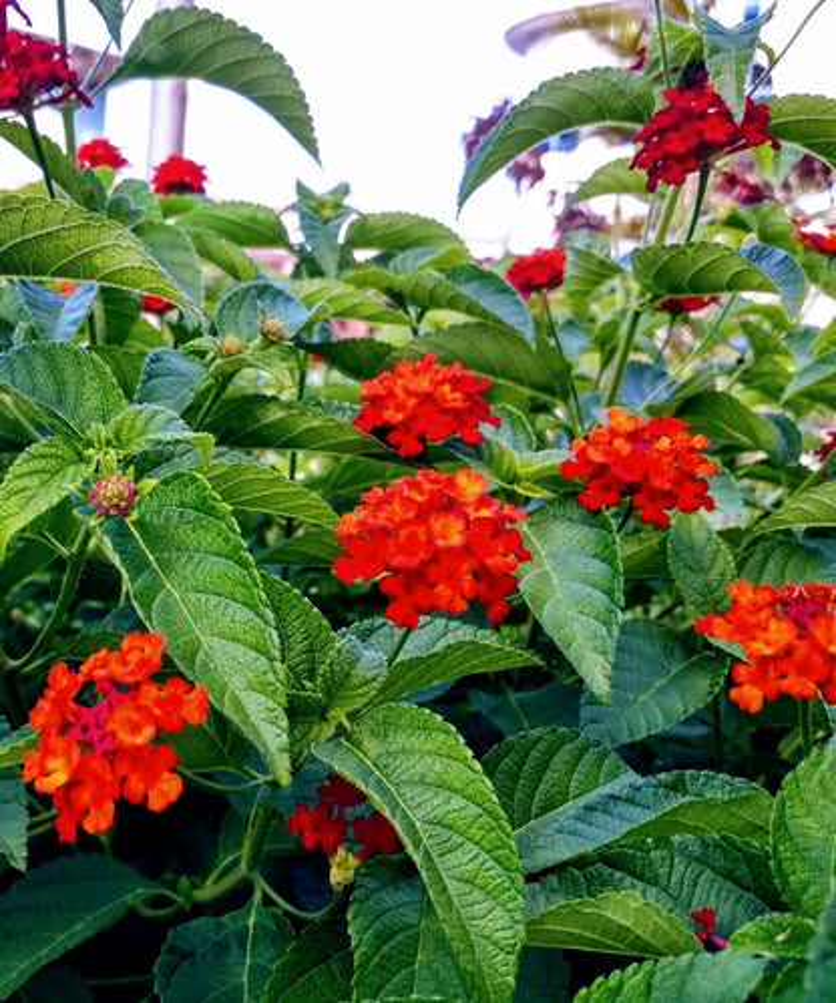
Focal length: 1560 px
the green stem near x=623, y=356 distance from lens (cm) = 45.3
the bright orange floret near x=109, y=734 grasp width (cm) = 3.9
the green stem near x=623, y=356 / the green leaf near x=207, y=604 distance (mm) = 209
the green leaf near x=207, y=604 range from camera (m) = 0.279
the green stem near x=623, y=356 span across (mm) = 4
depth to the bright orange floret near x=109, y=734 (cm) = 26.8
